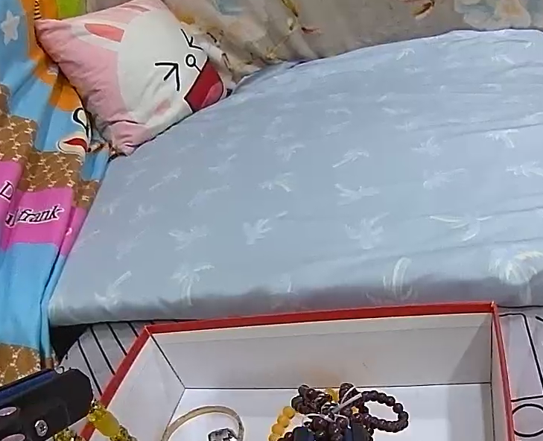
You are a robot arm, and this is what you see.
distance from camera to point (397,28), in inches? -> around 38.0 inches
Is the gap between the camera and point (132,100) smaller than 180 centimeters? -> yep
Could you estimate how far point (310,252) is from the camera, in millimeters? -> around 377 millimeters
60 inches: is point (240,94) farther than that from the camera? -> nope
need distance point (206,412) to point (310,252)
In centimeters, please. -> around 15.2 centimeters
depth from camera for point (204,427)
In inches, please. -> around 11.4 inches
